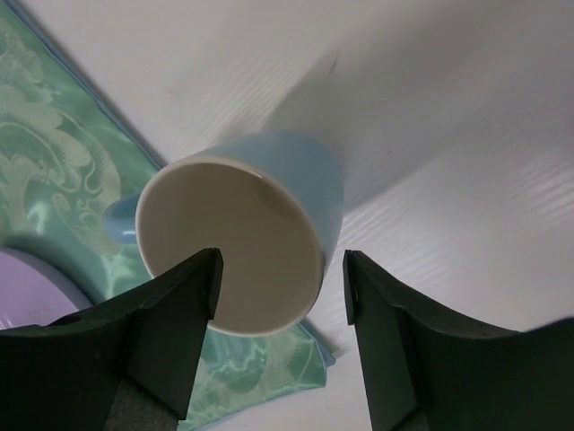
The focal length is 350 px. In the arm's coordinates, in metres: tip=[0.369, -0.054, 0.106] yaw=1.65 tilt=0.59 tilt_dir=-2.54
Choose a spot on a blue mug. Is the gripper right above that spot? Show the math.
Blue mug: pixel (257, 197)
Going straight down, the gripper lands at: (330, 196)
Error right in the image: about -0.044 m
Error up in the image: about -0.002 m
Image right, in the arm's axes = (cos(yaw), sin(yaw)) = (cos(1.65), sin(1.65)) = (-0.079, 0.997)
Image up, in the arm's axes = (-sin(yaw), cos(yaw)) = (-0.997, -0.079)
Move = error right * image right + error up * image up = -0.044 * (-0.079, 0.997) + (-0.002) * (-0.997, -0.079) = (0.005, -0.044) m
Target = tip + move = (0.369, -0.054) + (0.005, -0.044) = (0.374, -0.098) m
Distance to move = sqrt(0.005^2 + (-0.044)^2) = 0.044 m
Lined up (within 0.02 m)? 0.044 >= 0.02, so no
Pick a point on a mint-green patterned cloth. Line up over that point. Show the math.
Mint-green patterned cloth: pixel (68, 162)
Going straight down, the gripper lands at: (330, 196)
Error right in the image: about -0.208 m
Error up in the image: about 0.010 m
Image right, in the arm's axes = (cos(yaw), sin(yaw)) = (cos(1.65), sin(1.65)) = (-0.079, 0.997)
Image up, in the arm's axes = (-sin(yaw), cos(yaw)) = (-0.997, -0.079)
Move = error right * image right + error up * image up = -0.208 * (-0.079, 0.997) + 0.010 * (-0.997, -0.079) = (0.006, -0.208) m
Target = tip + move = (0.369, -0.054) + (0.006, -0.208) = (0.375, -0.262) m
Distance to move = sqrt(0.006^2 + (-0.208)^2) = 0.208 m
Lined up before the move (within 0.02 m)? 0.208 >= 0.02, so no
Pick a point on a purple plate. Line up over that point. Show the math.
Purple plate: pixel (39, 295)
Going straight down, the gripper lands at: (330, 196)
Error right in the image: about -0.294 m
Error up in the image: about -0.133 m
Image right, in the arm's axes = (cos(yaw), sin(yaw)) = (cos(1.65), sin(1.65)) = (-0.079, 0.997)
Image up, in the arm's axes = (-sin(yaw), cos(yaw)) = (-0.997, -0.079)
Move = error right * image right + error up * image up = -0.294 * (-0.079, 0.997) + (-0.133) * (-0.997, -0.079) = (0.156, -0.283) m
Target = tip + move = (0.369, -0.054) + (0.156, -0.283) = (0.525, -0.337) m
Distance to move = sqrt(0.156^2 + (-0.283)^2) = 0.323 m
Lined up before the move (within 0.02 m)? 0.323 >= 0.02, so no
